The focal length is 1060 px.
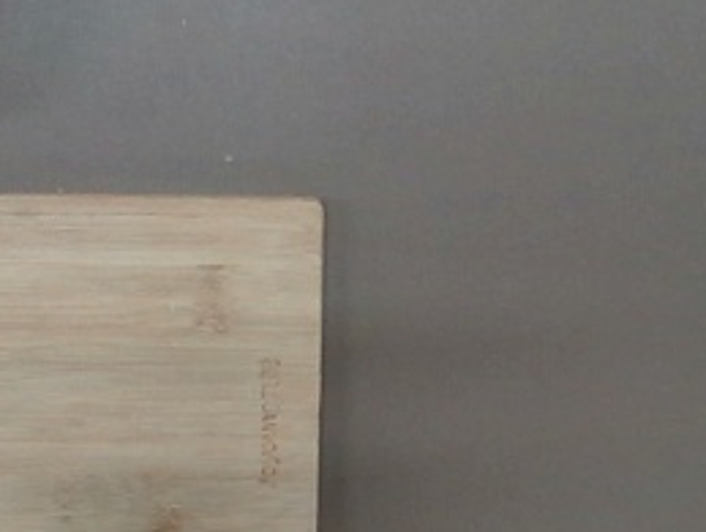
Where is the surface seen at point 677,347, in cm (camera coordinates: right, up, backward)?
(17.6, -4.5, -59.8)

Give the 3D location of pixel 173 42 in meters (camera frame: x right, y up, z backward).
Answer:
(-0.093, 0.115, -0.537)

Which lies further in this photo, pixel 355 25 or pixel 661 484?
pixel 661 484

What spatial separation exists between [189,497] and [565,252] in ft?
0.790

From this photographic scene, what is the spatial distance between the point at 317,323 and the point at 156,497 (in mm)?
127

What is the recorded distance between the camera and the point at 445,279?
1.884 ft

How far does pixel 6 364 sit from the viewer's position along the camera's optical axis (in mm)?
535

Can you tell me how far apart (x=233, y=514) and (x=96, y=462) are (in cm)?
7.8

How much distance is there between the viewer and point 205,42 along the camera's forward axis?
21.25 inches

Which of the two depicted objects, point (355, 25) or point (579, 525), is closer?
point (355, 25)

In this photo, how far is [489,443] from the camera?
59.0 cm

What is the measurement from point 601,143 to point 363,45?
137mm

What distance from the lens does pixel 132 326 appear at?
0.542 m

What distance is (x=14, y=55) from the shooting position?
52.7cm

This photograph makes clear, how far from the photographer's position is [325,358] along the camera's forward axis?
571 millimetres

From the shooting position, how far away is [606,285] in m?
0.587

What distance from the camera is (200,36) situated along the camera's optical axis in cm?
53.9

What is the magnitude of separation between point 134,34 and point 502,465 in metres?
0.305

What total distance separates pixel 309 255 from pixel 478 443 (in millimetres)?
143

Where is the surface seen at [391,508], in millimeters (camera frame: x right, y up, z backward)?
(20, -134, -588)

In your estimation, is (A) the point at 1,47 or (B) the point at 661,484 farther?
(B) the point at 661,484
